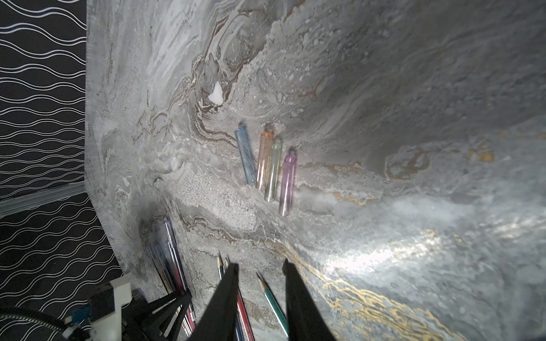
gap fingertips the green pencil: 6in.
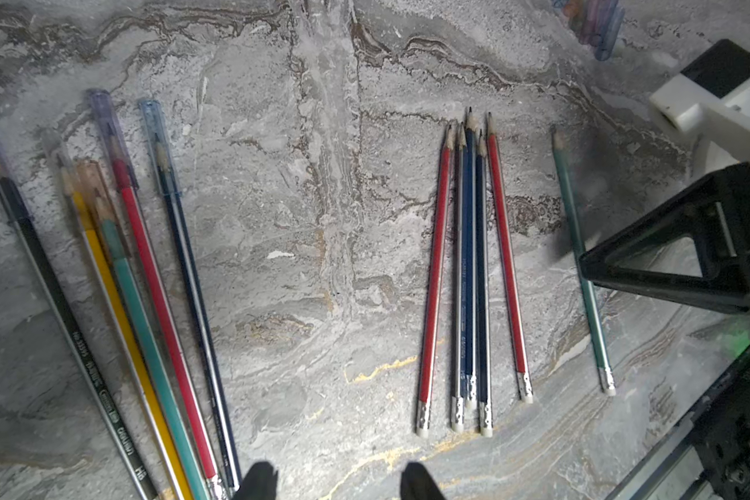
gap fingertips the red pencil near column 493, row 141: 9in.
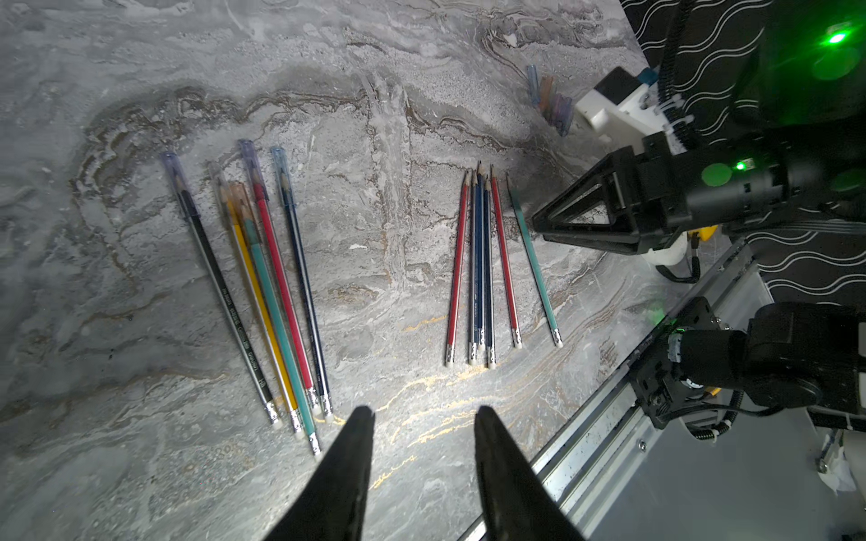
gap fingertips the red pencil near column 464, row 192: 10in.
